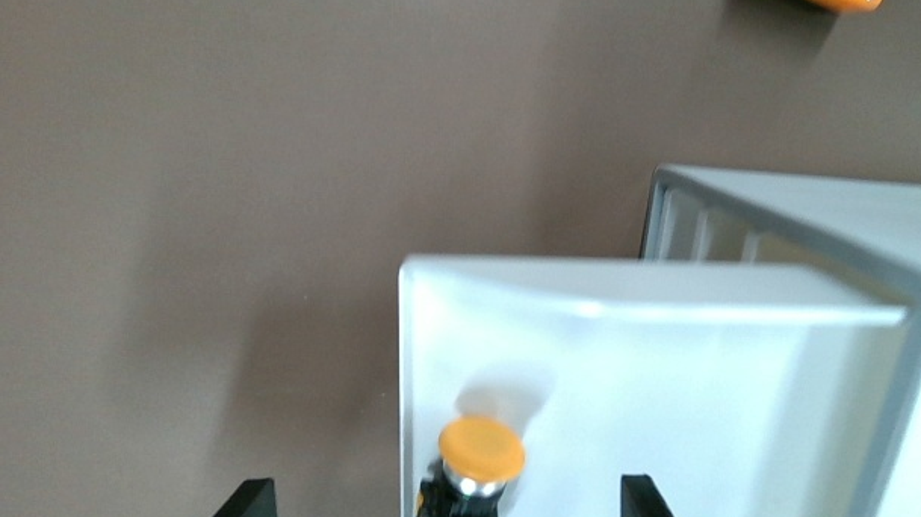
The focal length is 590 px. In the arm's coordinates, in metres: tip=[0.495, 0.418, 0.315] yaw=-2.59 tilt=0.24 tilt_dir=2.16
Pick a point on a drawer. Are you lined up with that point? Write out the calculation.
Drawer: at (682, 393)
Going straight down, the gripper lands at: (456, 352)
Offset right in the image ~ 0.093 m
Offset up in the image ~ -0.017 m
Image right, in the arm's axes = (cos(yaw), sin(yaw)) = (cos(-2.59), sin(-2.59)) = (-0.852, -0.524)
Image up, in the arm's axes = (-sin(yaw), cos(yaw)) = (0.524, -0.852)
Move = offset right * image right + offset up * image up = 0.093 * (-0.852, -0.524) + (-0.017) * (0.524, -0.852) = (-0.088, -0.034) m
Target = tip + move = (0.495, 0.418) + (-0.088, -0.034) = (0.407, 0.384) m
Distance to move = sqrt((-0.088)**2 + (-0.034)**2) = 0.094 m
Lined up (within 0.02 m)? 0.094 >= 0.02, so no
